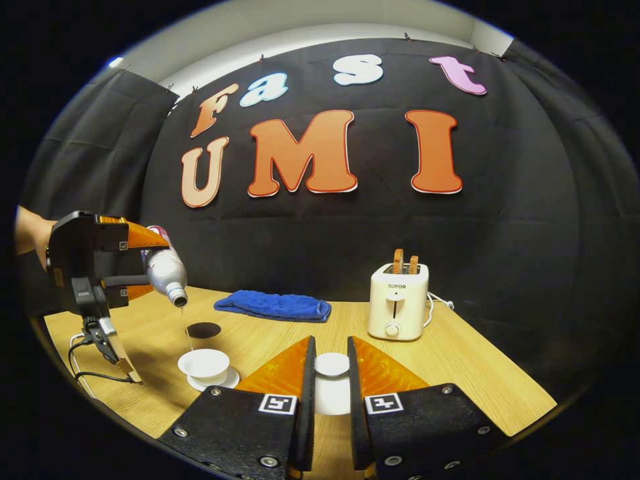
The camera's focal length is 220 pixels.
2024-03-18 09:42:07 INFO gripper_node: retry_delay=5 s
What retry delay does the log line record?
5 s
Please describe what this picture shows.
A fisheye view shows a hand-held gripper pouring from a bottle above a white cup on a wooden table, with a second gripper in the foreground, a blue cloth, a toaster holding bread, and large colourful letters on a black backdrop.
Which is nearer in depth, the point at [405, 155] or the open white teacup seen at [203, 363]? Reply in plain English.
Measured from the camera, the closer of the point at [405, 155] and the open white teacup seen at [203, 363] is the open white teacup seen at [203, 363].
Now determine: the bottle seen at [167, 271] or the cream toaster seen at [397, 301], which is farther from the camera? Reply in plain English.
From the camera's viewpoint, the farther of the bottle seen at [167, 271] and the cream toaster seen at [397, 301] is the cream toaster.
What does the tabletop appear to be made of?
The tabletop appears to be made of light-coloured wood.
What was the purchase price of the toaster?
The photo cannot show that.
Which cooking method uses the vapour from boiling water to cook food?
Steaming
